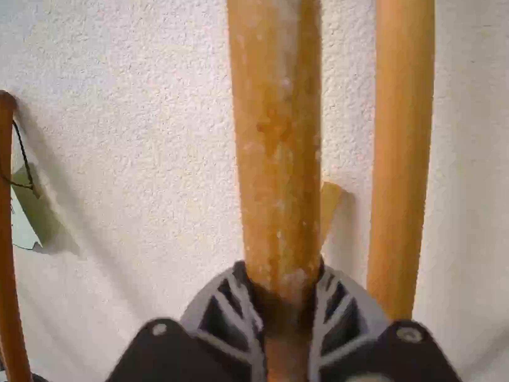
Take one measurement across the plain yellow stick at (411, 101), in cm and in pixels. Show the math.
Physical span ≈ 2.9 cm
Endpoints: (375, 101), (432, 102)
Span in the image = √((432 − 375)² + (102 − 101)²) = 57 px
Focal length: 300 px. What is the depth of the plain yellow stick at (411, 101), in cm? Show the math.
Distance = focal length × physical span / span in the image = 300 × 2.9 / 57 = 15.3 cm
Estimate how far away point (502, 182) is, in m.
0.232
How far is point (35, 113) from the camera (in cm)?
29.2
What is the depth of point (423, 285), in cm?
29.2
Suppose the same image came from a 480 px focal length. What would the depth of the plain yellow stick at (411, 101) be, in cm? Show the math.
Distance = focal length × physical span / span in the image = 480 × 2.9 / 57 = 24.4 cm
